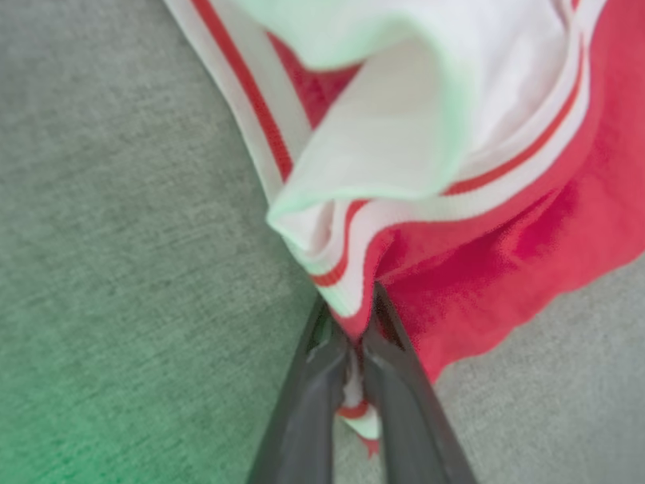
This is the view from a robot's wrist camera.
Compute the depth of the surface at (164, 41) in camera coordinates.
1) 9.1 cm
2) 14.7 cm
1
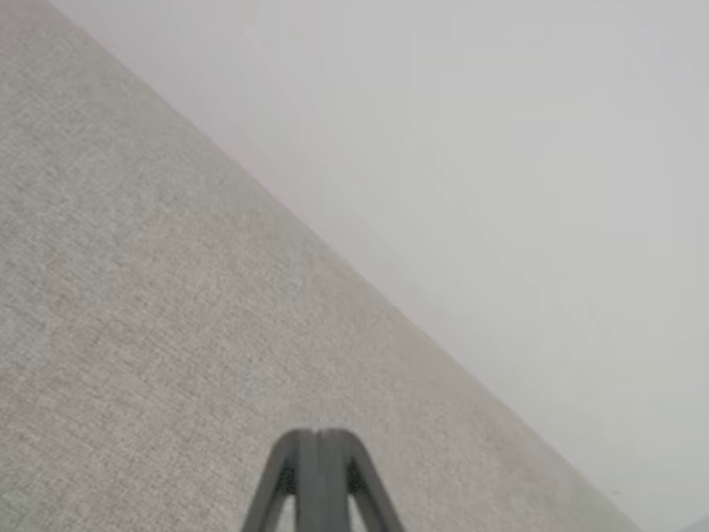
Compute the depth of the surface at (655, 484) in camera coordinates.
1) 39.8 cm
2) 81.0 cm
2
